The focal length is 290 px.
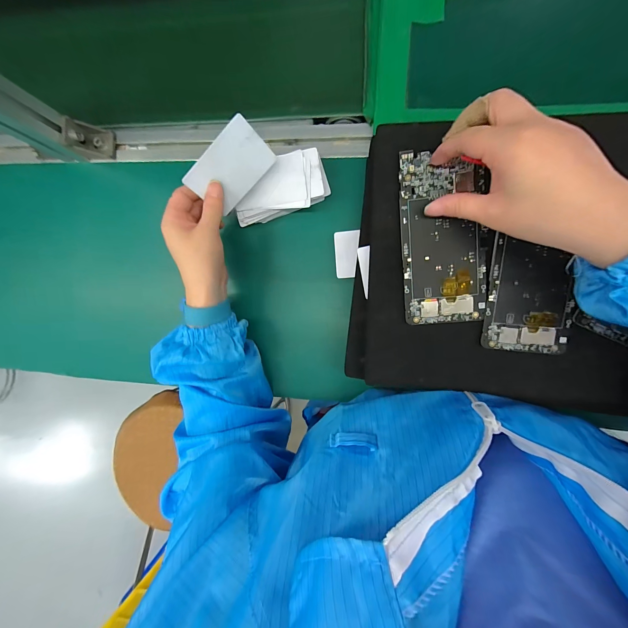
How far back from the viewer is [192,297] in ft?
0.961

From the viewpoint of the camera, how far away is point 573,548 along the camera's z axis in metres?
0.159

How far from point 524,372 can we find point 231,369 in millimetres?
298

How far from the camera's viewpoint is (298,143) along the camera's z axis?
36.9 cm

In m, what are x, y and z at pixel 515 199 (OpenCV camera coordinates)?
(0.137, -0.078, 0.196)

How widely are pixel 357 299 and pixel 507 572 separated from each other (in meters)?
0.223

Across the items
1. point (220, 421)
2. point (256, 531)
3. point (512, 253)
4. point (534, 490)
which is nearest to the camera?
point (534, 490)

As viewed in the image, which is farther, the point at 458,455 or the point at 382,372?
the point at 382,372

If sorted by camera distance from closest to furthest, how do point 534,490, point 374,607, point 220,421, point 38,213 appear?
point 374,607 < point 534,490 < point 220,421 < point 38,213

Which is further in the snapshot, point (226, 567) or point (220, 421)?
point (220, 421)

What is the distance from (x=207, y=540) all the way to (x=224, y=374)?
147 millimetres

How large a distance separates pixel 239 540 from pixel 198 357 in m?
0.157

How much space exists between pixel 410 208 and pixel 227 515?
0.997ft

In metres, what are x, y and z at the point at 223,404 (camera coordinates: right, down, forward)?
(-0.097, 0.097, 0.308)

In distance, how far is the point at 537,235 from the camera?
7.79 inches

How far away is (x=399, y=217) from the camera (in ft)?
0.889

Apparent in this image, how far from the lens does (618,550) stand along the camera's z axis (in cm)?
14.1

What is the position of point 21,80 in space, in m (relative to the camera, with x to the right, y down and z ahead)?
(-0.665, -0.529, 0.656)

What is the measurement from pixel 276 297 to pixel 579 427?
325mm

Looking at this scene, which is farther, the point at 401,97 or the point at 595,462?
the point at 401,97

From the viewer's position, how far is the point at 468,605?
14.5cm

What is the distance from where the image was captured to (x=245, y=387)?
1.097ft

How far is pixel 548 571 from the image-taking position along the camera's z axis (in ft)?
0.505
